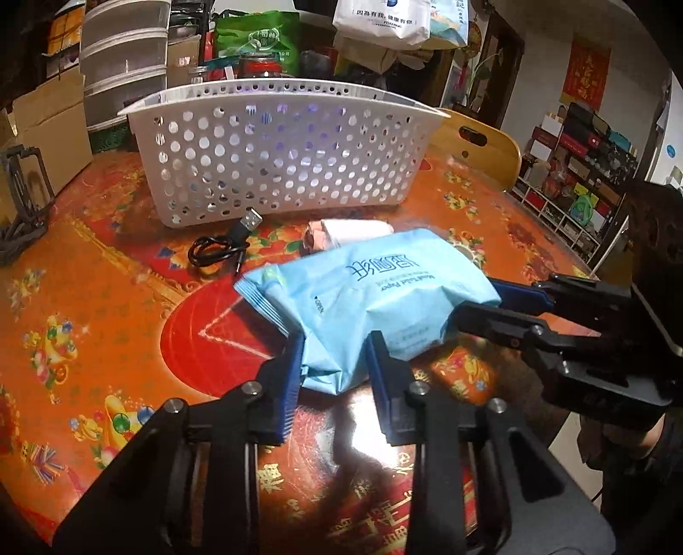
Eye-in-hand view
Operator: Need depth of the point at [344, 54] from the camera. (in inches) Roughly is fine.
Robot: That's 28 in.
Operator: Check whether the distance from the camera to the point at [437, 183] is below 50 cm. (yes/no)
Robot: Yes
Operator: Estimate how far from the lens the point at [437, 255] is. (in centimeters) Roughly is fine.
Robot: Its depth is about 16 cm.
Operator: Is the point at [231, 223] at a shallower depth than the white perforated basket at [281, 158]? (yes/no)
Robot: No
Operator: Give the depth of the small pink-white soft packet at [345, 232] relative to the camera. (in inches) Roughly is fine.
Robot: Its depth is about 8 in.
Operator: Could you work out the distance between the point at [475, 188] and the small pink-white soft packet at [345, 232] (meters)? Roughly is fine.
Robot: Around 0.35 m.
